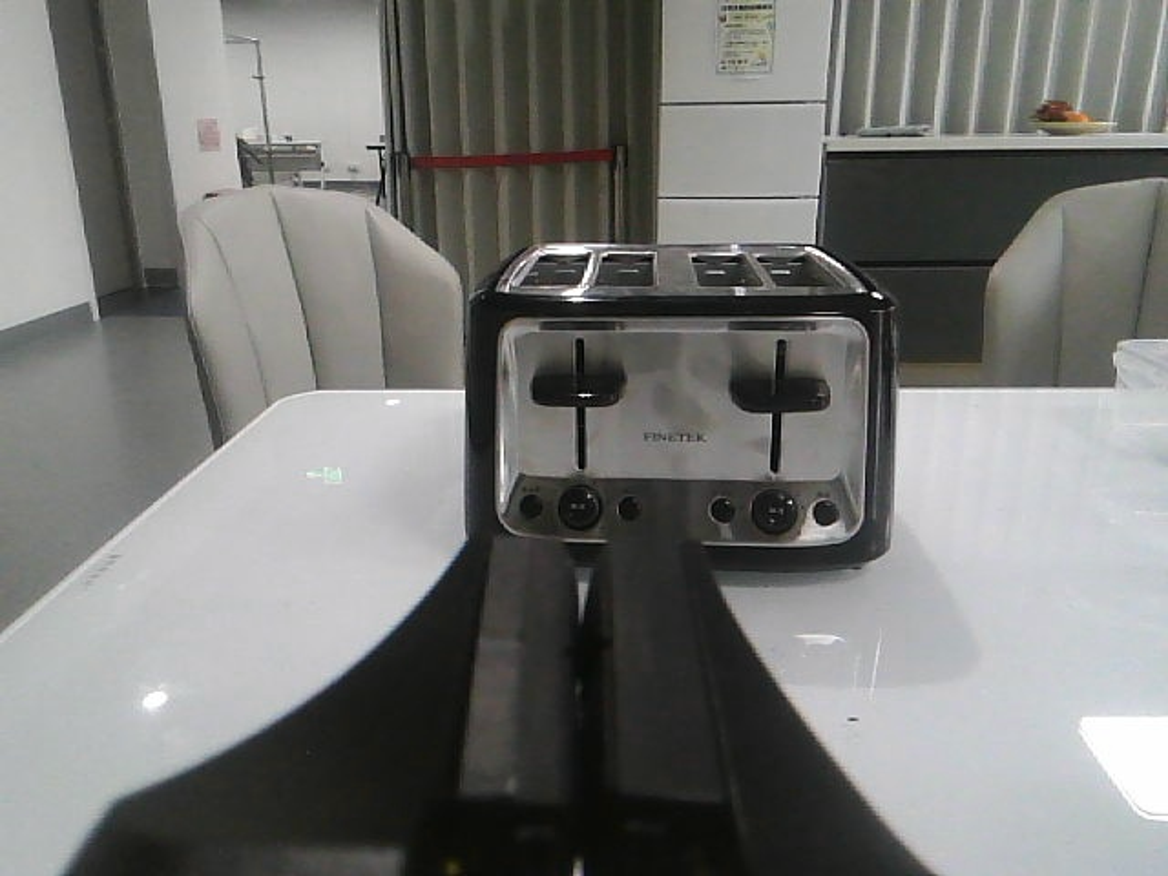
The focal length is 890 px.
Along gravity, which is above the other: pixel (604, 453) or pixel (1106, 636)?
It's pixel (604, 453).
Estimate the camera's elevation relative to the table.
The camera is at 26.6 centimetres.
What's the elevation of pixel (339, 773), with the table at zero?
It's 22.0 centimetres up.
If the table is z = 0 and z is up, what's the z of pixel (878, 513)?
Its height is 4.6 centimetres.
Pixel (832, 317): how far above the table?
Its height is 16.2 centimetres.
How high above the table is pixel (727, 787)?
It's 21.6 centimetres up.
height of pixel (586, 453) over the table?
Its height is 7.9 centimetres.
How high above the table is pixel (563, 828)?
Its height is 21.4 centimetres.
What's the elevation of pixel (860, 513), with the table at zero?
It's 4.7 centimetres up.
